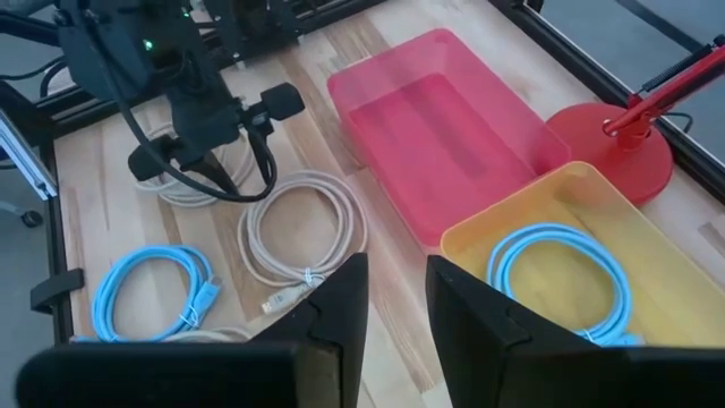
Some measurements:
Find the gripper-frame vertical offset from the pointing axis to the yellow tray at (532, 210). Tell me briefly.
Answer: It's 97mm down in the gripper's frame.
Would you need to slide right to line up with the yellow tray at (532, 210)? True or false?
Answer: True
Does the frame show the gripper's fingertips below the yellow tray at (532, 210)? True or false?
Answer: True.
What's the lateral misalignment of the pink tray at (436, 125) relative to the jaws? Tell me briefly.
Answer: Estimate: 89mm right.
